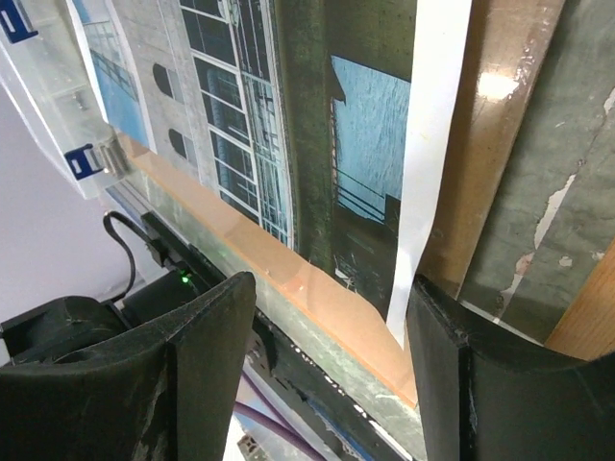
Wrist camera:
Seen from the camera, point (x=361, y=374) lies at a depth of 24.4 centimetres.
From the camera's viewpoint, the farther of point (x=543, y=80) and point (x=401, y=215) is point (x=401, y=215).
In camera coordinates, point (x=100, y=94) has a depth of 32.9 centimetres.
